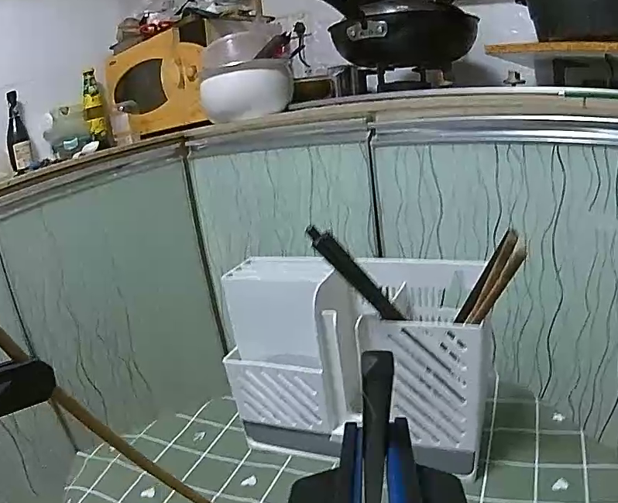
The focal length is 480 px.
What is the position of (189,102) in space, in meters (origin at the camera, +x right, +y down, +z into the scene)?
(-0.320, -0.397, 1.194)

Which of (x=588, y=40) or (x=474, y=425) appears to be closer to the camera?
(x=474, y=425)

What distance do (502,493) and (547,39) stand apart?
780 mm

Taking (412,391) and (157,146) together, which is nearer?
(412,391)

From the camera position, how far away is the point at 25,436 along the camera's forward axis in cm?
71.7

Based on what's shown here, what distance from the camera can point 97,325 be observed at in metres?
0.856

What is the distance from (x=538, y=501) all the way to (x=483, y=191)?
0.433 meters

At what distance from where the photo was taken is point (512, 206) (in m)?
0.620

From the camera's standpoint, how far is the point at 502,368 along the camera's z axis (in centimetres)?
69.8

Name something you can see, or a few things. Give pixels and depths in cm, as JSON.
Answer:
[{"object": "black chopstick", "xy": [375, 416], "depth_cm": 10.4}]

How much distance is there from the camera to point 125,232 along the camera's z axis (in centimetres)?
90.2

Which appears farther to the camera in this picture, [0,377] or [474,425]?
[474,425]

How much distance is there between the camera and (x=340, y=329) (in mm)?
382

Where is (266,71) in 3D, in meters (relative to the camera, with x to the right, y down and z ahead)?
(-0.088, -0.344, 0.866)

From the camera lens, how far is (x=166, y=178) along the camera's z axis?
97.4 centimetres

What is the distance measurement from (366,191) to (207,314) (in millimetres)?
524

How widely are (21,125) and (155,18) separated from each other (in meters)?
0.474

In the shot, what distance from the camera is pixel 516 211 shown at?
0.619 m
